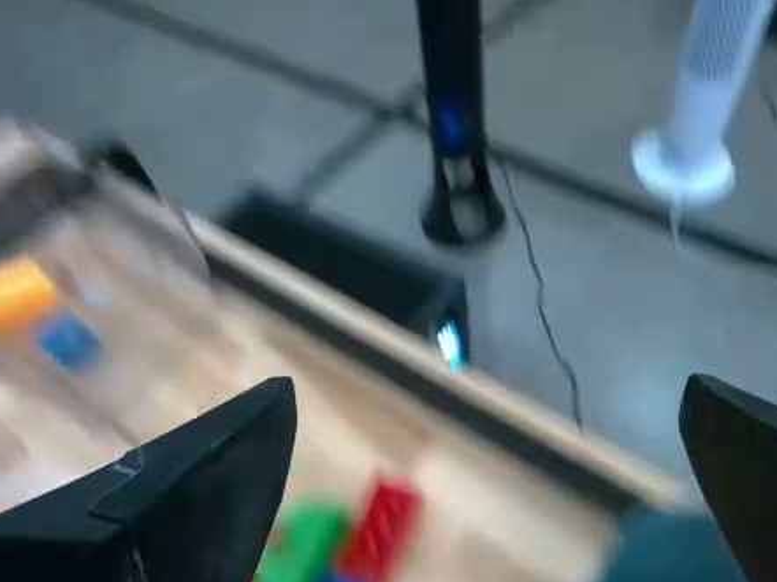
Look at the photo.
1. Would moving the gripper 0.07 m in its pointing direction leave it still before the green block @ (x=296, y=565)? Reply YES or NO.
YES
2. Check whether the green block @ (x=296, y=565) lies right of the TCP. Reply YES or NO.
NO
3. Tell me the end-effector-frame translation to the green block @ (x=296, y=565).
left 99 mm, down 199 mm and forward 160 mm
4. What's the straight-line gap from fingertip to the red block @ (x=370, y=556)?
270 mm
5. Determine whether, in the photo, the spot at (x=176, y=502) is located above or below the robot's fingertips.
below
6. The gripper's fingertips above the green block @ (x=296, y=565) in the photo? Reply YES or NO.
YES
